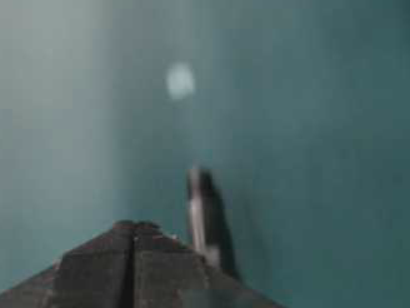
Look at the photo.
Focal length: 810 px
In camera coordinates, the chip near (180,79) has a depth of 372mm.
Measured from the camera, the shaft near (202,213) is 343mm away.
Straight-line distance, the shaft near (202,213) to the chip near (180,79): 66mm.
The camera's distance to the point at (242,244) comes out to 337mm.
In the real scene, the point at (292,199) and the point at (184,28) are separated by 98mm, point to point.
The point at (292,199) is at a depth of 343mm.
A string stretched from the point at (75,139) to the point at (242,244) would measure 90mm.
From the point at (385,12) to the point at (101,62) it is 130mm.
